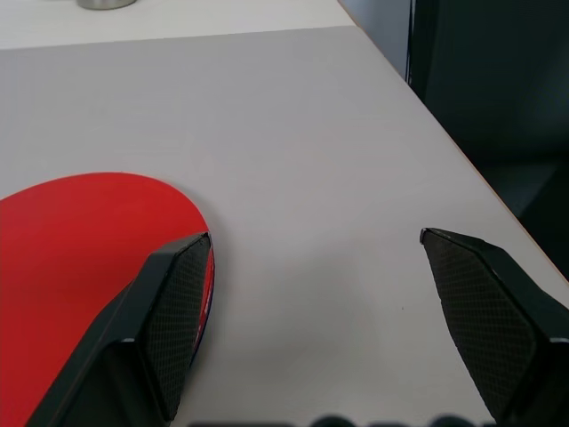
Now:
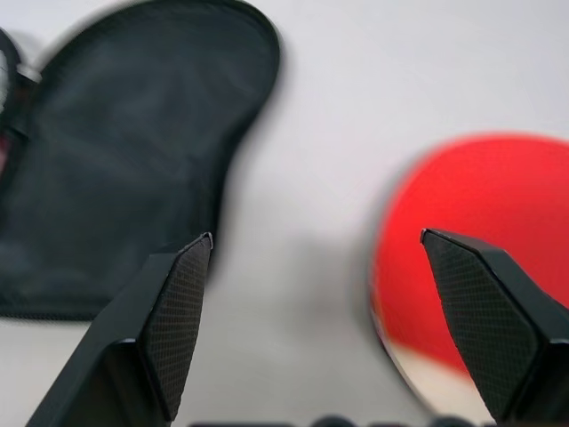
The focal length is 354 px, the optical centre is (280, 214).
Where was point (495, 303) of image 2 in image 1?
on the gripper
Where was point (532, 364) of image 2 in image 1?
on the gripper
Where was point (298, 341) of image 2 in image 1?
out of view
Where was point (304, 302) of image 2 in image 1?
out of view
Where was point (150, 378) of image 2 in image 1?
on the gripper
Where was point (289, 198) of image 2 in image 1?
out of view
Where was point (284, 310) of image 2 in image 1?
out of view
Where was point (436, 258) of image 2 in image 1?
on the gripper
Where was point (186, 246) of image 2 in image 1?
on the gripper
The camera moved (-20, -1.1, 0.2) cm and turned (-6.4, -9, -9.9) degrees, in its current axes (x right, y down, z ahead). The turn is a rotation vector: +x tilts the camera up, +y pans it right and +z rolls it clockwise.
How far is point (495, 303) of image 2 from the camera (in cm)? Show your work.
In image 1: it moves with the camera, so can't triangulate
Depth: about 7.0 cm
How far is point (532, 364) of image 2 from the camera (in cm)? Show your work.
In image 1: it moves with the camera, so can't triangulate
Depth: about 6.1 cm
